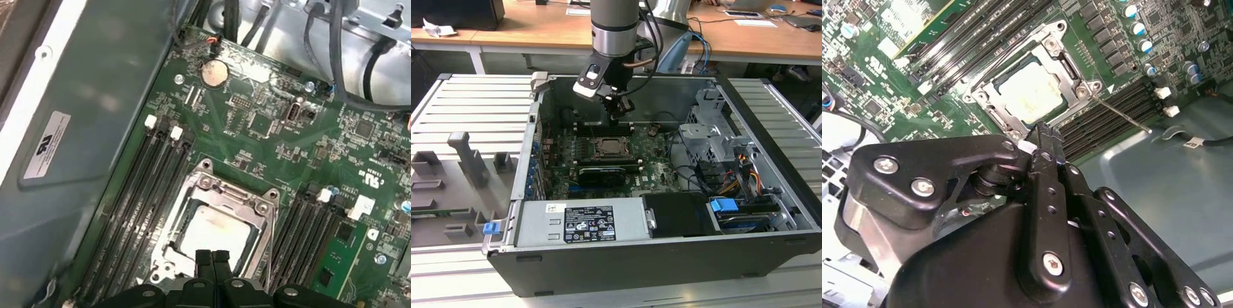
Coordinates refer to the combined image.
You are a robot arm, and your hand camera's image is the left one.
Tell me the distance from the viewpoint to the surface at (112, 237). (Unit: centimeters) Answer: 23.1 cm
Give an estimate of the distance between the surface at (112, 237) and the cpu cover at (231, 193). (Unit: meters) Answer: 0.095 m
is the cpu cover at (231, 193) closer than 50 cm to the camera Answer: yes
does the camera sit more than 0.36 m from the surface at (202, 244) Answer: no
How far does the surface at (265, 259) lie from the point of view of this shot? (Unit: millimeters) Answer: 233 mm
